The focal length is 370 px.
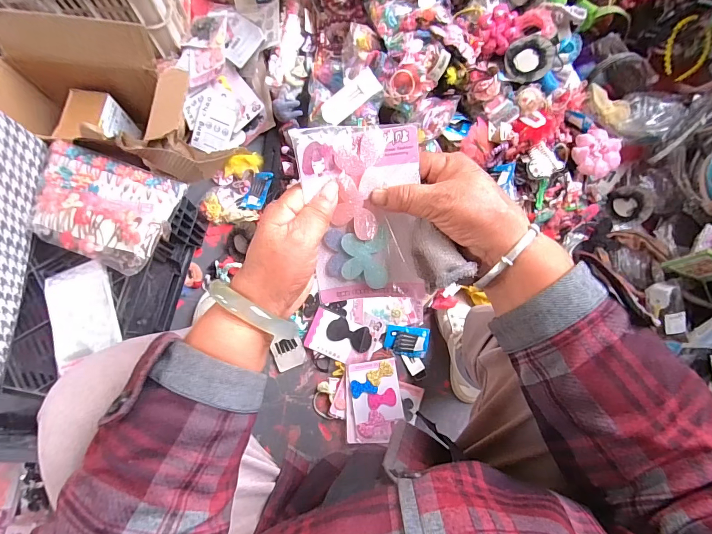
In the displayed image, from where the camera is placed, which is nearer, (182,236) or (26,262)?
(26,262)

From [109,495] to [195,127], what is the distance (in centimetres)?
78.5

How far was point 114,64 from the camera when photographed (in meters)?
0.686

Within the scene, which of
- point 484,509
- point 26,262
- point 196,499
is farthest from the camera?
point 26,262

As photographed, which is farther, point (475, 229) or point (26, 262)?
point (26, 262)

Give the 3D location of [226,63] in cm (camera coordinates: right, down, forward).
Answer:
(-29.6, -46.6, 84.8)

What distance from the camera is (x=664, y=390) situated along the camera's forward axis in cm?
23.8

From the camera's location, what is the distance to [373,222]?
0.304 metres

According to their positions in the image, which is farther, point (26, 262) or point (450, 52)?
point (450, 52)

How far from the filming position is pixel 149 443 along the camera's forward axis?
23.4 cm

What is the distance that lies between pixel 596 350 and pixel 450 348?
502 millimetres

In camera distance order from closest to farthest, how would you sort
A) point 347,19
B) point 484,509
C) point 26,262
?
1. point 484,509
2. point 26,262
3. point 347,19

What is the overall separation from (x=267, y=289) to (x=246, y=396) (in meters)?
0.078

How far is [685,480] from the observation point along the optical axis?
0.740 ft

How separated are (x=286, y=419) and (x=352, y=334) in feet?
0.710

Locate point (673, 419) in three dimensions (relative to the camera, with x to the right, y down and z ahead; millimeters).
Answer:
(200, 96, 233)

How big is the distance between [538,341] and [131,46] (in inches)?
31.35

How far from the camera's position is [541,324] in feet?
0.843

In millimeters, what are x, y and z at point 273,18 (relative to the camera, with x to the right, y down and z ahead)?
(-180, -545, 813)

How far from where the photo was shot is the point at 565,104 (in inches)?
31.75

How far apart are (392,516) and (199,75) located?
0.914 meters

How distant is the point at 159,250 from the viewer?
674 millimetres

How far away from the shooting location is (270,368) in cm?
76.4
